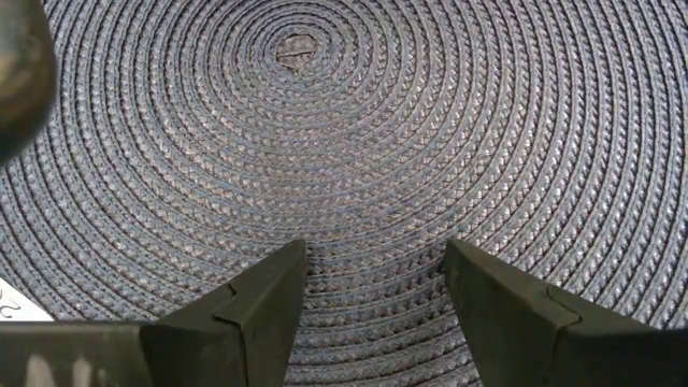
- Length of the straight line joining the surface at (299,140) and the bare weave at (376,161)? Give it in mm. Roughly is fine.
- 28 mm or so.
- Looking at this photo, what's the depth of the bare weave at (376,161)? Give it in mm. Roughly is fine.
- 118 mm, roughly.
- Of the two, the surface at (470,290) and the surface at (614,56), which one is farther back?
- The surface at (614,56), it's more distant.
